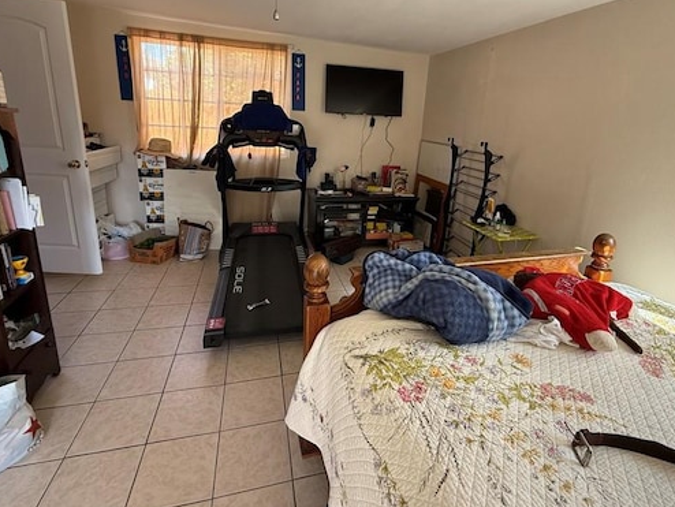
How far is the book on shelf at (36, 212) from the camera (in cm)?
164.1
